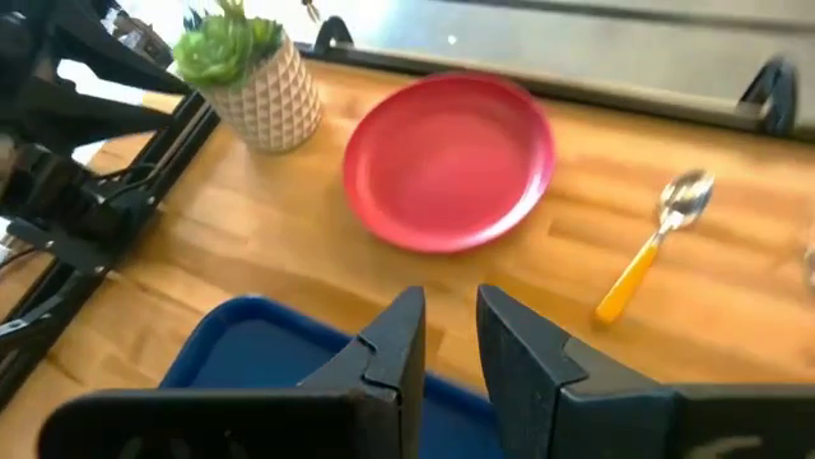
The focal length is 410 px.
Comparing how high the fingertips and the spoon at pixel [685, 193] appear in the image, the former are lower.
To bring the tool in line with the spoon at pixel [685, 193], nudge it right.
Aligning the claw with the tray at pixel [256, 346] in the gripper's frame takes 0.188 meters left and 0.227 meters down.
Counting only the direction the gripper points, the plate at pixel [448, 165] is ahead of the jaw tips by 0.417 meters.
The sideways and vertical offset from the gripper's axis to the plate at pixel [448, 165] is 0.031 meters right and 0.049 meters down.
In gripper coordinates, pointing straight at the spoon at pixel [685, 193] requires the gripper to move down.
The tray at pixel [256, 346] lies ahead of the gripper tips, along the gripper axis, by 0.290 meters.
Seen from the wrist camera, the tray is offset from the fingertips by 0.188 meters left.
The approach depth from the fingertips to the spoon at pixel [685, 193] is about 0.316 meters.
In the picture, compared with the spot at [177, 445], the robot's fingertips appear higher.
